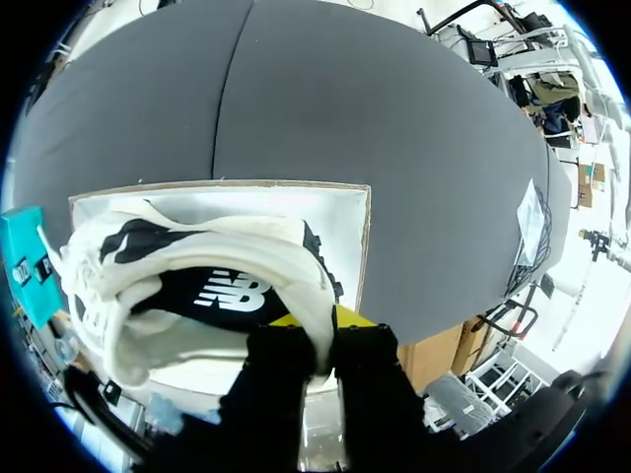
(1) How far is the white shoebox at (340, 211) from me, looking through this camera? Use m. Tell me briefly.
Solution: Maybe 0.189 m.
(2) Guess how far the surface at (393, 363) is from the lens. Use m. Tell me briefly.
Solution: The camera is 0.063 m from the surface at (393, 363).
(3) camera to the surface at (321, 362) distance pls
Use m. Tell me briefly.
Solution: It's about 0.079 m away.
(4) What is the depth value of the surface at (195, 97)? Use m. Tell me briefly.
Solution: Roughly 0.208 m.
(5) Kindly provide the distance between the white shoebox at (340, 211) and the surface at (321, 362). Use m. Tell me briefly.
Solution: Estimated: 0.135 m.
(6) Any idea how far the surface at (195, 97) is from the surface at (432, 190)? Use m. Tell me briefly.
Solution: Looks like 0.407 m.
(7) distance from camera to the surface at (349, 212)? Use m. Tell me briefly.
Solution: About 0.191 m.
